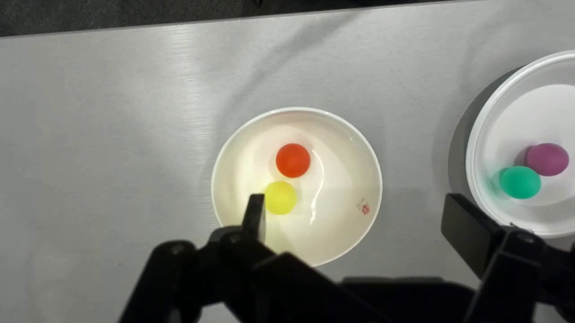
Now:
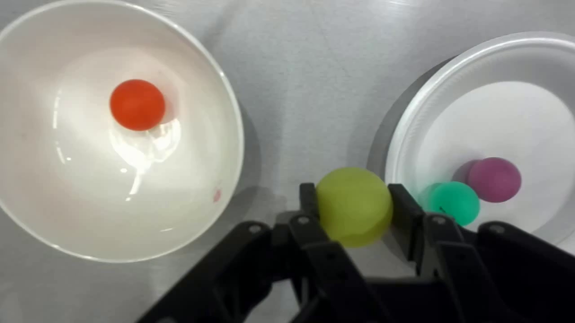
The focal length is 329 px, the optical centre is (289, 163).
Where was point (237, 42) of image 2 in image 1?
[343, 103]
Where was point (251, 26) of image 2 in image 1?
[351, 90]
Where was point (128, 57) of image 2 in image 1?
[278, 130]
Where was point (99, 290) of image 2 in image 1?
hidden
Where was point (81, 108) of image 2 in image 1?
[252, 170]
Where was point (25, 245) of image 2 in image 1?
hidden
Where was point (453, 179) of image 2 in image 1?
[515, 163]
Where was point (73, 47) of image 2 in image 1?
[250, 134]
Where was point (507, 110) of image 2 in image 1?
[547, 106]
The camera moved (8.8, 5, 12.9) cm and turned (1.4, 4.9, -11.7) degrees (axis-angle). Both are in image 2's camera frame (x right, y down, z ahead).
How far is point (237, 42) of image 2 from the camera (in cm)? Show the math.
In image 1: (343, 103)
Lens distortion: small
Without the rotation = (343, 103) rotated by (-1.4, -4.9, 11.7) degrees = (324, 121)
Shift in x = 324 - 237 = 87 px
Pixels from centre = 324 - 289 = 35 px
Depth = (focal length * move right - pixels from centre * move ahead) / shift = (329 * 8.8 - 35 * 12.9) / 87 = (2895.2 - 451.5) / 87 = 2443.7 / 87 = 28.1 cm
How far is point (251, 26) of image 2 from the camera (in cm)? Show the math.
In image 1: (351, 90)
Lens distortion: small
Without the rotation = (351, 90) rotated by (-1.4, -4.9, 11.7) degrees = (335, 110)
Shift in x = 335 - 251 = 84 px
Pixels from centre = 335 - 289 = 46 px
Depth = (focal length * move right - pixels from centre * move ahead) / shift = (329 * 8.8 - 46 * 12.9) / 84 = (2895.2 - 593.4) / 84 = 2301.8 / 84 = 27.4 cm
